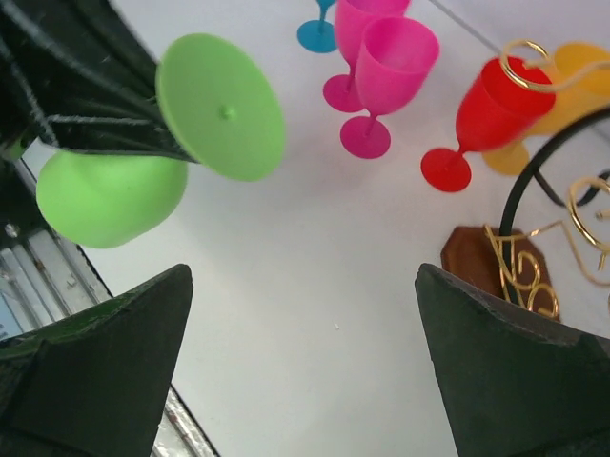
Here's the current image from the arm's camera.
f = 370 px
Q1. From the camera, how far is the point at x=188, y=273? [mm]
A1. 144 millimeters

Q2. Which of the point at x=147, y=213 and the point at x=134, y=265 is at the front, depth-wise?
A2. the point at x=147, y=213

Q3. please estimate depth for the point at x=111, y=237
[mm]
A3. 254 millimeters

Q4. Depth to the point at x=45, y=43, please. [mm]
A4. 144 millimeters

